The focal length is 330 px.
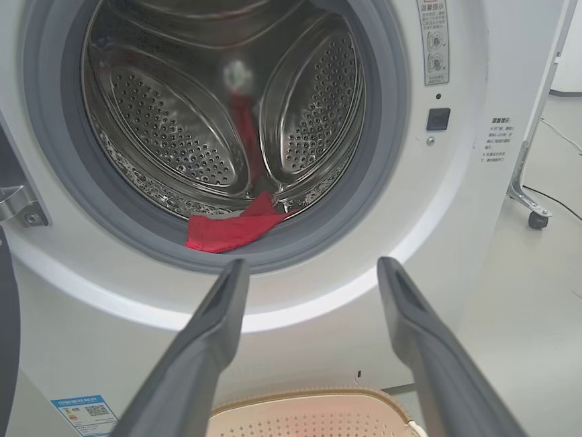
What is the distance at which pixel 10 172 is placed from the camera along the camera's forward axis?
0.920 ft

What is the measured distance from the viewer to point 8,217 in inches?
10.97

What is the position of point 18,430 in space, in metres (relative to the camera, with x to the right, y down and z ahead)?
(-0.379, 0.294, 0.440)

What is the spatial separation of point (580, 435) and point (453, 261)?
1.442 ft

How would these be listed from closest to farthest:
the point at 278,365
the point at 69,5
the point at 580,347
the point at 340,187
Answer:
the point at 69,5 → the point at 340,187 → the point at 278,365 → the point at 580,347

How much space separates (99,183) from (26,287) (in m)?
0.129

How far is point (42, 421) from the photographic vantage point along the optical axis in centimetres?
43.6

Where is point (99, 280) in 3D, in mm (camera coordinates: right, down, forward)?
(-196, 63, 341)

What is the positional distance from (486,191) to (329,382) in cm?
35.9

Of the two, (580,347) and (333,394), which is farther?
(580,347)

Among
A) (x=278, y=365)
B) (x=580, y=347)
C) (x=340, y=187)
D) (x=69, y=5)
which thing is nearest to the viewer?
(x=69, y=5)

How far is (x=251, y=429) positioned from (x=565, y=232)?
3.417 ft

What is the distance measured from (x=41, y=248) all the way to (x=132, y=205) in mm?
95

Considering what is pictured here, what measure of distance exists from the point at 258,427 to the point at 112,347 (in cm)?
20.9

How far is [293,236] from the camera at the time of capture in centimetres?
35.4

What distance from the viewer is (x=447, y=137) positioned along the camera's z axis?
31.0cm

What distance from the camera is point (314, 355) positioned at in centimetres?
44.8

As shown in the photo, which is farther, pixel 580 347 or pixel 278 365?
pixel 580 347

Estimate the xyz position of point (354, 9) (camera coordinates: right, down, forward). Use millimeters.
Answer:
(50, -164, 259)

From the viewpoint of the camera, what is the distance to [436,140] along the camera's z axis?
1.021 feet

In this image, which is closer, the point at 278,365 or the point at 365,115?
the point at 365,115

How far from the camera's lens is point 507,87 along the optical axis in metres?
0.280

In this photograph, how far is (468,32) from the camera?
0.870ft
